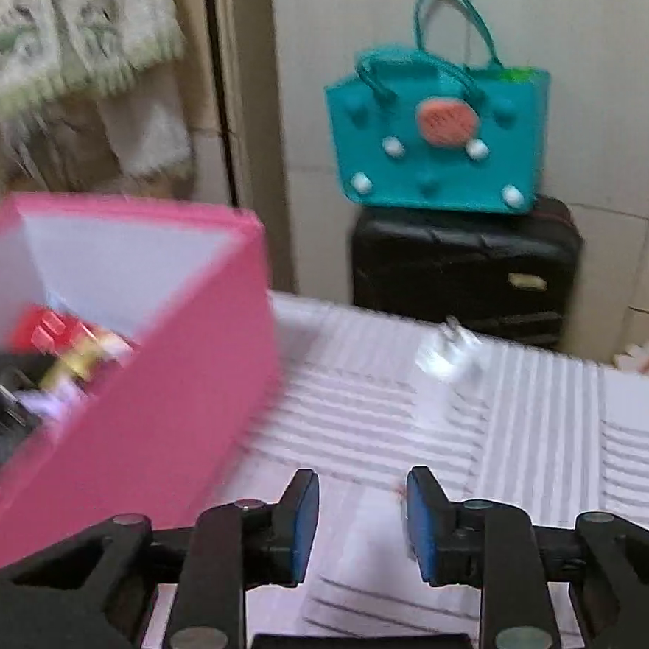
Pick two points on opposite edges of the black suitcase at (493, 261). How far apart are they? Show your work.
True size: about 34.9 cm
Edge pixels: (353, 230), (573, 279)
Size in pixels = sqrt((573 - 353)^2 + (279 - 230)^2) = 225 px
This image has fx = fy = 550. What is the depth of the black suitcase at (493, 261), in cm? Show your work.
Distance = focal length * true size / size in pixels = 550 * 34.9 / 225 = 85.3 cm
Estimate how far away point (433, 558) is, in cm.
9.3
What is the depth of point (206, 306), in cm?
23.4
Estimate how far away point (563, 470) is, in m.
0.288
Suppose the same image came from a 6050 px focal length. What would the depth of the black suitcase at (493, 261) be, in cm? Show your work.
Distance = focal length * true size / size in pixels = 6050 * 34.9 / 225 = 938.4 cm
